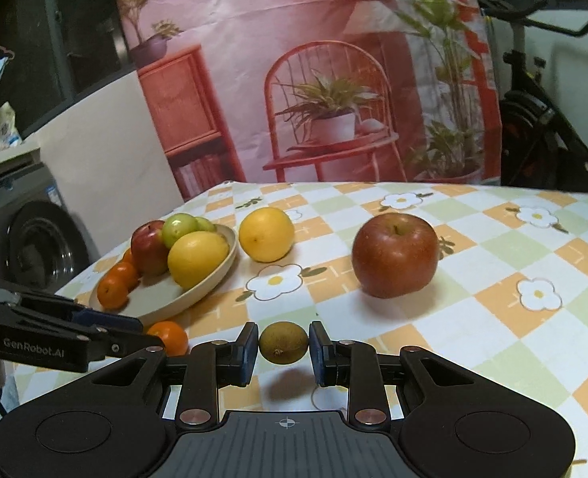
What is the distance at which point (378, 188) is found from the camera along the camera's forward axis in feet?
1.437

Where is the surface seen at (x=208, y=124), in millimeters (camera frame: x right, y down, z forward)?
(-252, -345, 820)

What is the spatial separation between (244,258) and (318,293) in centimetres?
11.8

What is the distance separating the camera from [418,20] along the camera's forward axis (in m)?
0.753

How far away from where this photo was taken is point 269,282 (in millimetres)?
280

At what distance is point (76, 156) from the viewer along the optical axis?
40.25 inches

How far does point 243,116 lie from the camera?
0.832 m

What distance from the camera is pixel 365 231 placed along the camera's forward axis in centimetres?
21.1

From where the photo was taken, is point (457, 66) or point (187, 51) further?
point (457, 66)

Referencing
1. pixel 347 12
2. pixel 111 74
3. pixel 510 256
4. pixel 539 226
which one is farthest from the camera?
pixel 111 74

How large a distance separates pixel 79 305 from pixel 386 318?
23.4 cm

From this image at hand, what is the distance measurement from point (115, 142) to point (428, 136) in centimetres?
121.9

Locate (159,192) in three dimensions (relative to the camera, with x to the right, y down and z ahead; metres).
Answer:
(-0.563, -0.202, 1.163)

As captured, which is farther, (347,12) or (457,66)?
(457,66)

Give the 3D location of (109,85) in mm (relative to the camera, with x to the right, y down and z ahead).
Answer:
(-750, -653, 939)

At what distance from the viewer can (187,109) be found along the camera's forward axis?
78.8 cm

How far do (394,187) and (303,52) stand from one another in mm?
609

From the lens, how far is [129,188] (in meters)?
1.134

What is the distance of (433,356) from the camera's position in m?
0.081

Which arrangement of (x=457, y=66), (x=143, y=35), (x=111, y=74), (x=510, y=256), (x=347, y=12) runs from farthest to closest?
(x=111, y=74)
(x=457, y=66)
(x=347, y=12)
(x=143, y=35)
(x=510, y=256)

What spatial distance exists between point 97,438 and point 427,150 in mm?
1118

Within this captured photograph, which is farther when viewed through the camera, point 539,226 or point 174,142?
point 174,142

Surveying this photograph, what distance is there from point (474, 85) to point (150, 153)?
51.38 inches
